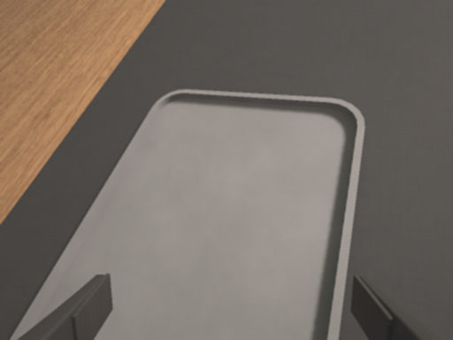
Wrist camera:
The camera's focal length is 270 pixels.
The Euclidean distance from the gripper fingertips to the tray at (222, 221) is 9.2 centimetres.
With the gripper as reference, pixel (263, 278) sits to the right.
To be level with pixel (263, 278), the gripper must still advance 6.1 centimetres.
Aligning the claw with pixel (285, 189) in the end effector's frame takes 3.9 centimetres to the right and 1.4 centimetres up.
